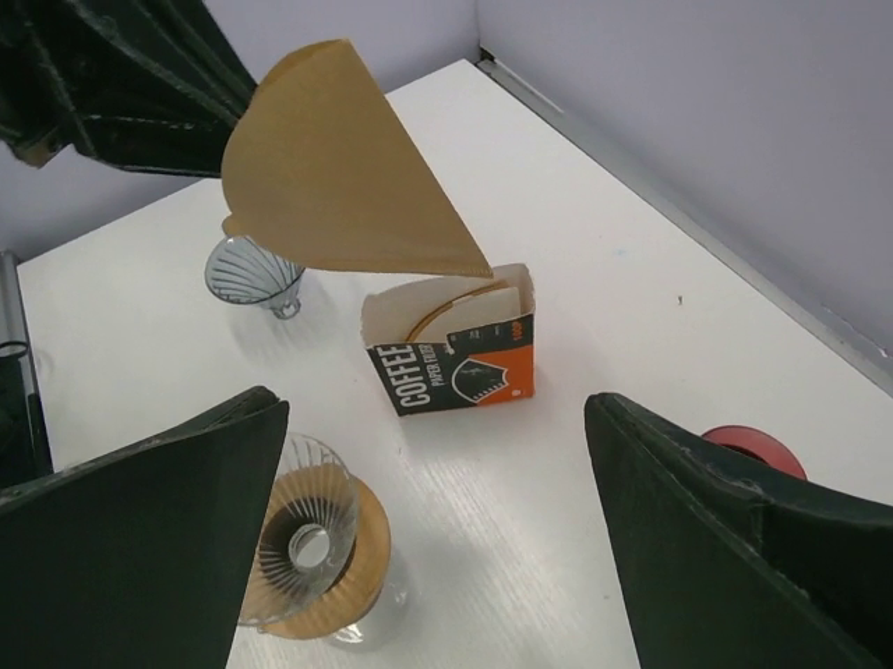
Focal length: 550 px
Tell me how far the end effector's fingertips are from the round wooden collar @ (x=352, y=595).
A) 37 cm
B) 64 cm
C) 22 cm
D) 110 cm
C
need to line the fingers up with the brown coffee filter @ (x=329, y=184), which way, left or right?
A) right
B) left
B
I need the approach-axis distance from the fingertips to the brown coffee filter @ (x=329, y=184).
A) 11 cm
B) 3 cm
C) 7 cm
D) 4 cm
C
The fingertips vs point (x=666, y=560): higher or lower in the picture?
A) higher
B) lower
A
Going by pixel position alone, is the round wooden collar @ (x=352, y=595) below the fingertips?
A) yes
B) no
A
